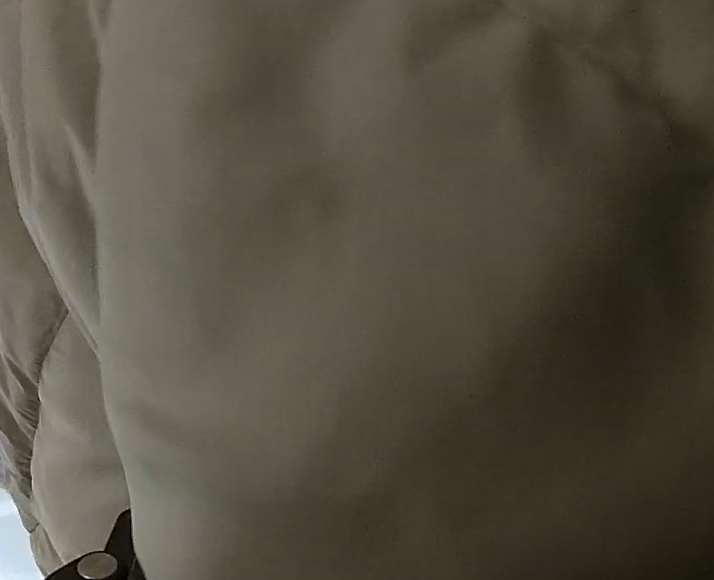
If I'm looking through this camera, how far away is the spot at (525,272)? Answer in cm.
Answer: Approx. 5.3 centimeters.
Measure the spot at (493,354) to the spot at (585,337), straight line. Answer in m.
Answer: Approx. 0.010 meters.
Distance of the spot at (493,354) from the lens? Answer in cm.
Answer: Approx. 5.5 centimeters.
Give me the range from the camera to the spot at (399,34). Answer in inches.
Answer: Approx. 2.4 inches.
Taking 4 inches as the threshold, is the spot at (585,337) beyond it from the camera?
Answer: No.
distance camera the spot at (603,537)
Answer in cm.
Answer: Approx. 4.7 centimeters.
